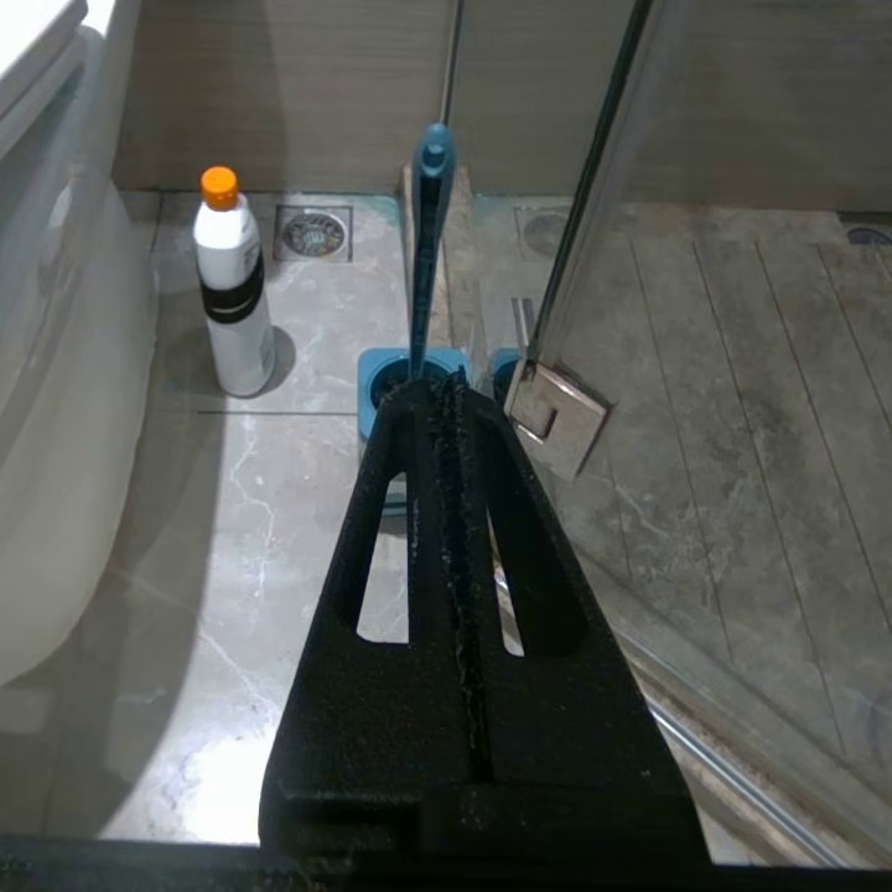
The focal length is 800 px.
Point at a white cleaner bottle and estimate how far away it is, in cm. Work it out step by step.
Location: (227, 227)
Edge pixels: (202, 285), (262, 276)
Size in pixels = √((262 − 202)² + (285 − 276)²) = 61 px
True size ≈ 5.5 cm
Distance = focal length × true size / size in pixels = 800 × 5.5 / 61 = 72.1 cm
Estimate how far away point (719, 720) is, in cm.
64.4
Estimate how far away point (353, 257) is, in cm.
94.8
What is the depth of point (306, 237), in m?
0.959
